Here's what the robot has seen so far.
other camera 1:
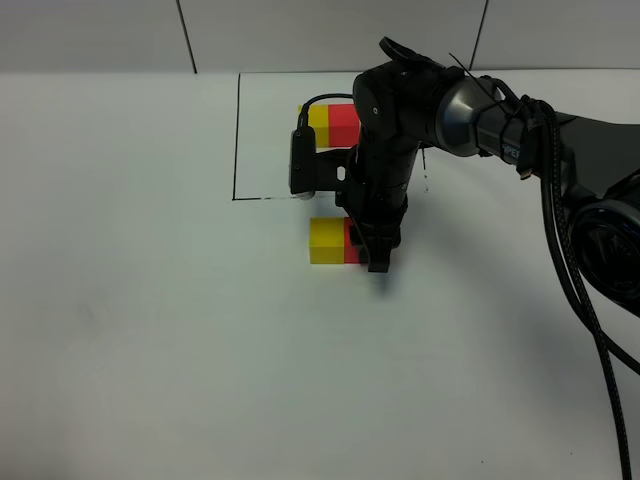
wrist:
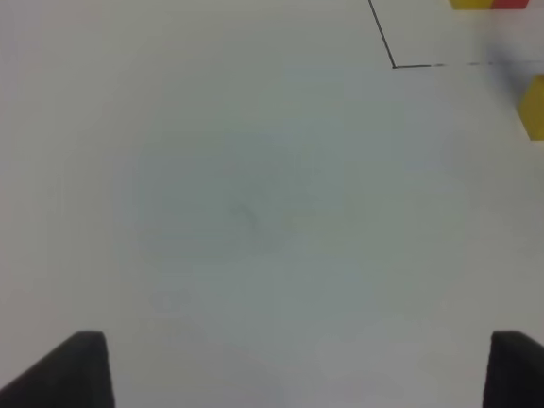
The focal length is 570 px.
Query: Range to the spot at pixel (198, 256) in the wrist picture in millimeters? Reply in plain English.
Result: That's 416 millimeters.
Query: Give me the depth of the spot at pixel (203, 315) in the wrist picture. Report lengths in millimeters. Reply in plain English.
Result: Around 390 millimeters.
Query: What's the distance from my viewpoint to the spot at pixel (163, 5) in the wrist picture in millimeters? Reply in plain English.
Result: The spot at pixel (163, 5) in the wrist picture sits about 580 millimeters away.
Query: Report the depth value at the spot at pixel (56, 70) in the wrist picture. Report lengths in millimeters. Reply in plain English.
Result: About 524 millimeters.
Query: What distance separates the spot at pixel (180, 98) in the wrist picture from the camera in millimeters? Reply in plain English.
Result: The depth is 506 millimeters.
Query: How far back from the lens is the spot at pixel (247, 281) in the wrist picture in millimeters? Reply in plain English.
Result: I'd say 405 millimeters.
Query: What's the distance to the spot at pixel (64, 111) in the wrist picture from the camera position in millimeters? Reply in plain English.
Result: Roughly 496 millimeters.
